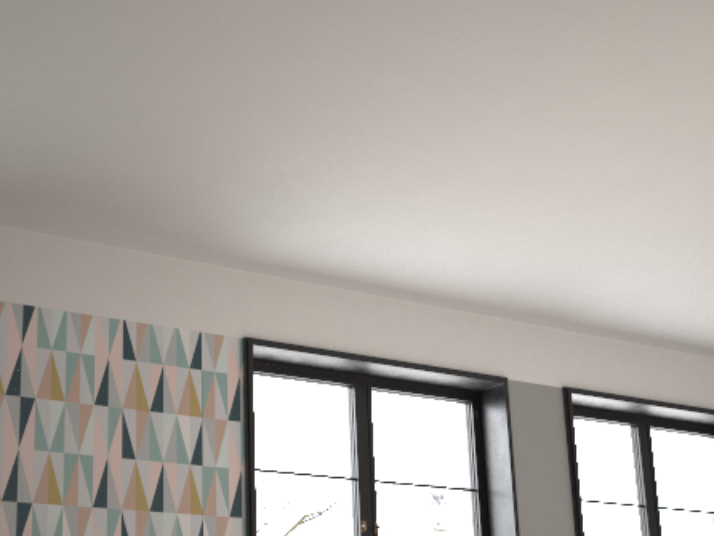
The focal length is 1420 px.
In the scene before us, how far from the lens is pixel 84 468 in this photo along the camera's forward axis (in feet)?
21.8

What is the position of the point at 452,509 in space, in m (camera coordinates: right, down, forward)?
(3.26, 8.27, 48.35)

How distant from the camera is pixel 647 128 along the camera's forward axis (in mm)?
6012

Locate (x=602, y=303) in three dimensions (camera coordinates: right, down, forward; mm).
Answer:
(1445, 208, 8350)

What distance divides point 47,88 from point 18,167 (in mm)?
784

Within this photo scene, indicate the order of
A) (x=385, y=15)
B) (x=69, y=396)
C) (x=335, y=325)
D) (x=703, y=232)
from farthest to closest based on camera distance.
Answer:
(x=335, y=325) > (x=703, y=232) > (x=69, y=396) > (x=385, y=15)

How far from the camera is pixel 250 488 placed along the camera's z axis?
7120 millimetres

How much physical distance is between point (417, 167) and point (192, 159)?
3.25ft

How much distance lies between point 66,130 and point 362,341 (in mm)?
2612

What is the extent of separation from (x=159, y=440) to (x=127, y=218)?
111 cm

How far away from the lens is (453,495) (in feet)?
159

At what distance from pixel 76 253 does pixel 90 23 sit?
7.20 feet

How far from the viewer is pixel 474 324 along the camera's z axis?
8.42 meters

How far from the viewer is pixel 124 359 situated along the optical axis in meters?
6.94

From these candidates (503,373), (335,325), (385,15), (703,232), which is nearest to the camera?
(385,15)

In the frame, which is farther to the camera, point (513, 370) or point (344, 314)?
point (513, 370)

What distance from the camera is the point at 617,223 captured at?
279 inches

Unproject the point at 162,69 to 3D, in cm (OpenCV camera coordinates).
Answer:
(-73, -74, 531)

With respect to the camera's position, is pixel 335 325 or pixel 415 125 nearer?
pixel 415 125

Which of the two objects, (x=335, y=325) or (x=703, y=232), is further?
(x=335, y=325)

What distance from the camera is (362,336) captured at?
310 inches

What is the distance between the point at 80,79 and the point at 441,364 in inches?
136

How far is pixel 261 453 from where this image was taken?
44392 millimetres
